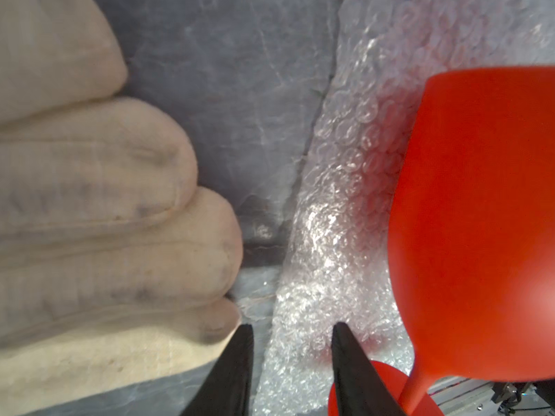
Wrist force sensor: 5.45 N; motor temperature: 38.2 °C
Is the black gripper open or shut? open
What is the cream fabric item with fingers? glove
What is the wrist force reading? The wrist force sensor reads 5.45 N.
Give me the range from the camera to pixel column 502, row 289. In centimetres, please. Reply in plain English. Roughly 6.5 cm from the viewpoint.
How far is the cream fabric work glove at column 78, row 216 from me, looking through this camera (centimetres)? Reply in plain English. That's 6.9 cm.
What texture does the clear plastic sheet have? small raised bubbles
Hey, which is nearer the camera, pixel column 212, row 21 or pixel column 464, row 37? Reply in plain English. Pixel column 212, row 21 is in front.
